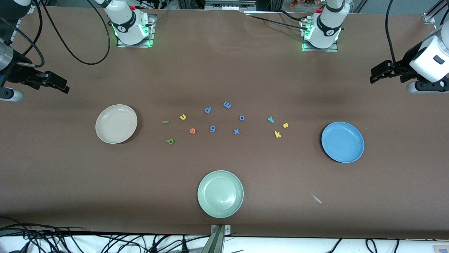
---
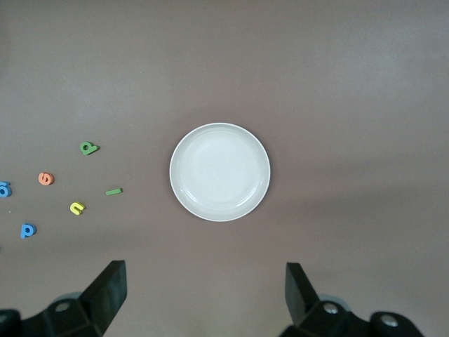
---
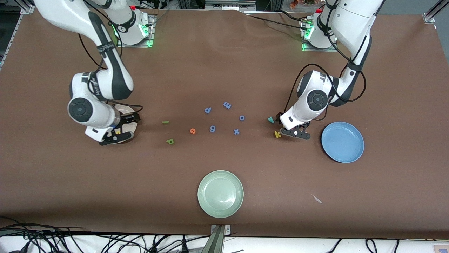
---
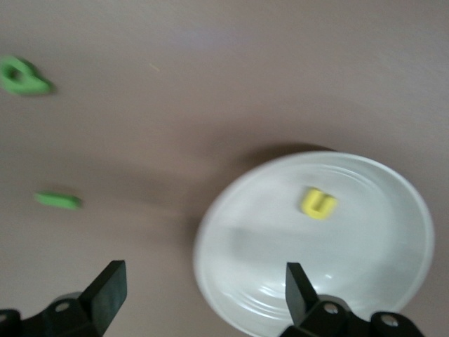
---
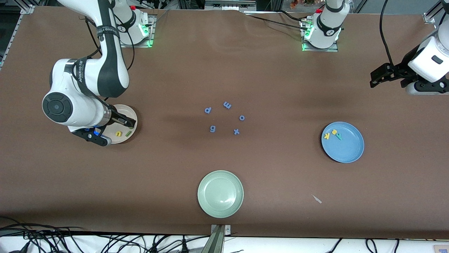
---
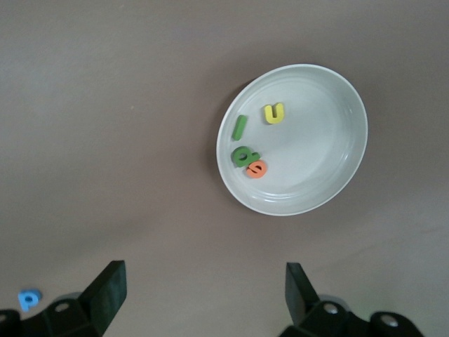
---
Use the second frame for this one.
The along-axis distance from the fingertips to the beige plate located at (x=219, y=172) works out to 39cm.
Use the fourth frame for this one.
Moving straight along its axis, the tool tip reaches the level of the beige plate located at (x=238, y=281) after 9cm.
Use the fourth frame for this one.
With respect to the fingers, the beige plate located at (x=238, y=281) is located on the right.
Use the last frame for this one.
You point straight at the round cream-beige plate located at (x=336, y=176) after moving 17cm right and 2cm up.
